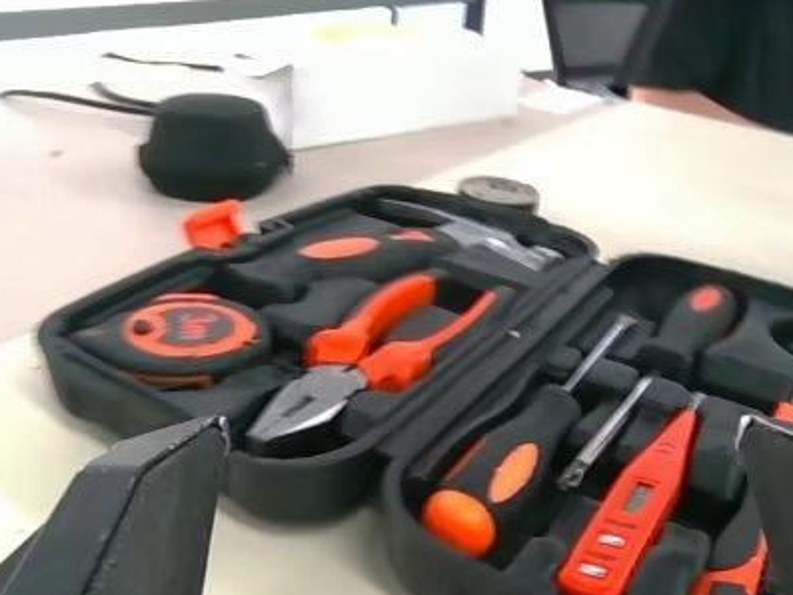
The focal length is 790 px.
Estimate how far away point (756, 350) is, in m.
0.316
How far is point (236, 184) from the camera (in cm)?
48.6
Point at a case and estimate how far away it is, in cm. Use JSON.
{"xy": [396, 442], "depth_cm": 23.8}
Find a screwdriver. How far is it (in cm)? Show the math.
Position in the image: (596, 576)
Edges: (613, 485), (668, 519)
Apparent size = sqrt((668 - 613)^2 + (519 - 485)^2) = 65 px
Actual size ≈ 1.8 cm
Distance = focal length * actual size / apparent size = 790 * 1.8 / 65 = 21.9 cm
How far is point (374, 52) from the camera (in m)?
0.609
